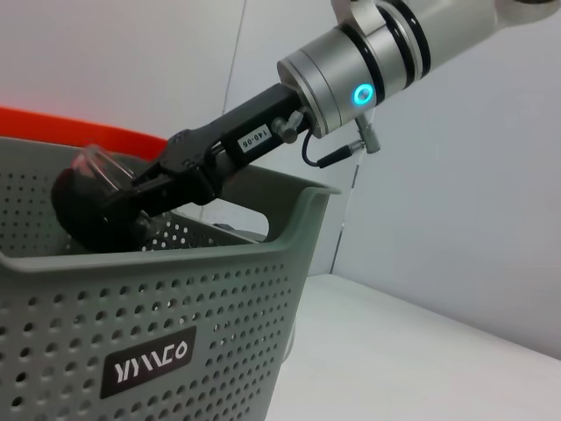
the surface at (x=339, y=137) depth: 88.0cm
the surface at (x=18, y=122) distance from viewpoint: 43.3cm
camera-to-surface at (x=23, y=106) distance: 44.2cm
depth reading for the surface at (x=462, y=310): 86.5cm
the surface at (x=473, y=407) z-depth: 54.9cm
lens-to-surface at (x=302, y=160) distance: 80.5cm
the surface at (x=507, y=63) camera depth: 83.4cm
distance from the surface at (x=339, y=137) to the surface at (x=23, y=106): 54.0cm
